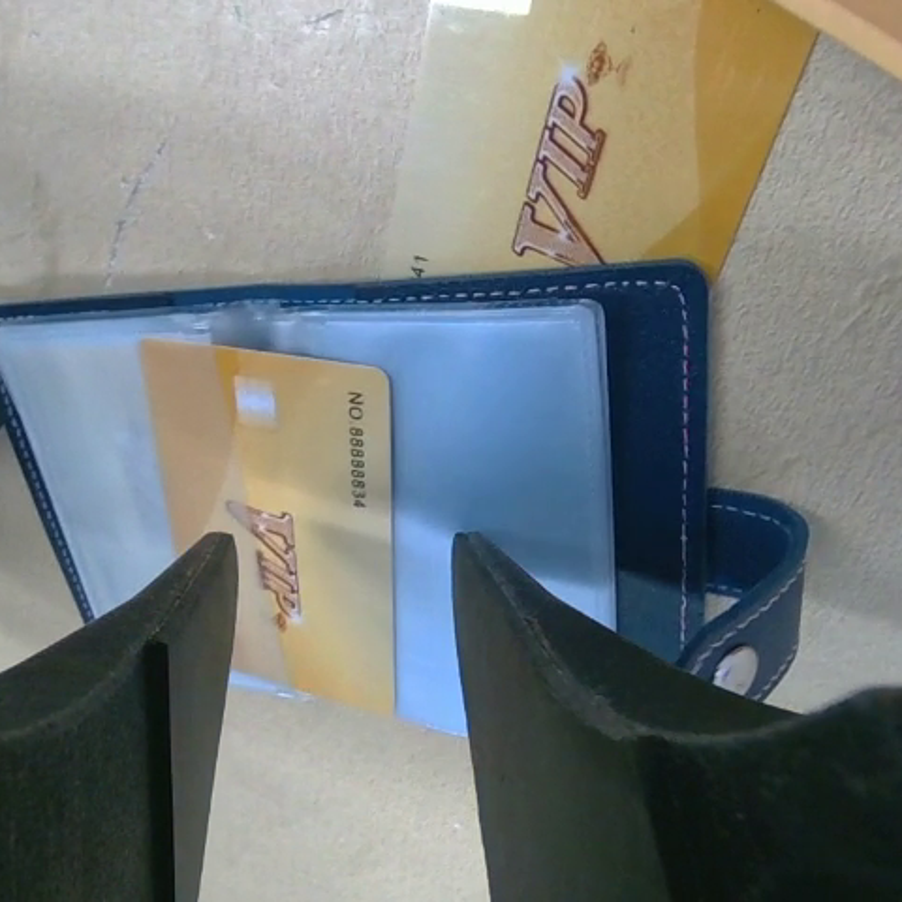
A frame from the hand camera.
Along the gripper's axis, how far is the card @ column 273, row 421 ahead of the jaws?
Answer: Something like 2.8 centimeters.
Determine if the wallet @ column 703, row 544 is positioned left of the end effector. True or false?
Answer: False.
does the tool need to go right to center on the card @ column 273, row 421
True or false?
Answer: False.
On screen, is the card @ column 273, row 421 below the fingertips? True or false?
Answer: False.
